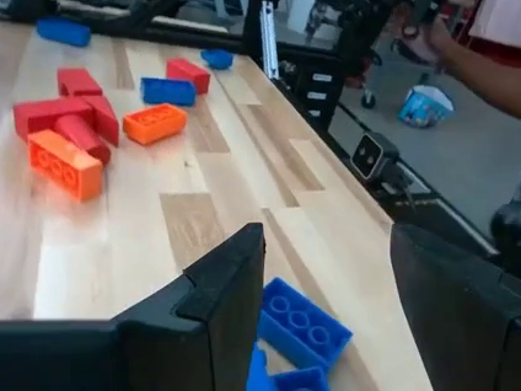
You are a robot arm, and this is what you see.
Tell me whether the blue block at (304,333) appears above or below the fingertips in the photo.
below
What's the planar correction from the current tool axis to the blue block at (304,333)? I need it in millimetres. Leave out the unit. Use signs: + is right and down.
[-2, 125]
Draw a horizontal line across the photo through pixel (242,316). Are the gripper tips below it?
no
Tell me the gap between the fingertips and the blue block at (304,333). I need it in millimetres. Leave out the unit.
163
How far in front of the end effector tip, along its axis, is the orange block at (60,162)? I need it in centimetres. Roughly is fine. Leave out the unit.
21
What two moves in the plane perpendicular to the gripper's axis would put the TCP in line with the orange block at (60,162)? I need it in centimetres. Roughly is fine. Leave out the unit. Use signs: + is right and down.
[-20, 5]
